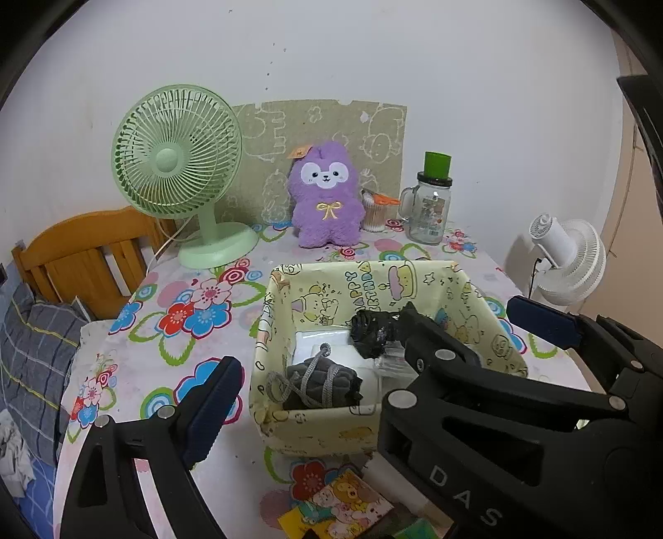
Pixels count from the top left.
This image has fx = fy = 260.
Across the image, toward the yellow cartoon-print box at 321,296, which way does the green lid need to go? Left or right? Answer in JSON. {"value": "left"}
Camera directions only: what left/right, up/down and forward/back move takes the purple plush at 323,184 to the green desk fan at 178,141? I need it in centimetres. Use signs: + is left and down and forward. Answer in JSON. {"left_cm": 19.1, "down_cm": -0.7, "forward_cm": -18.9}
To be at the green lid, must the yellow cartoon-print box at 321,296 go farther from the camera or closer to it? Answer in JSON. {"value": "farther"}
Is the purple plush too wide for a parallel gripper with a 25cm stroke? Answer in JSON. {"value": false}
Vertically in the frame, which direction is the yellow cartoon-print box at 321,296 from the green lid: down or up? Answer in JSON. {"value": "down"}
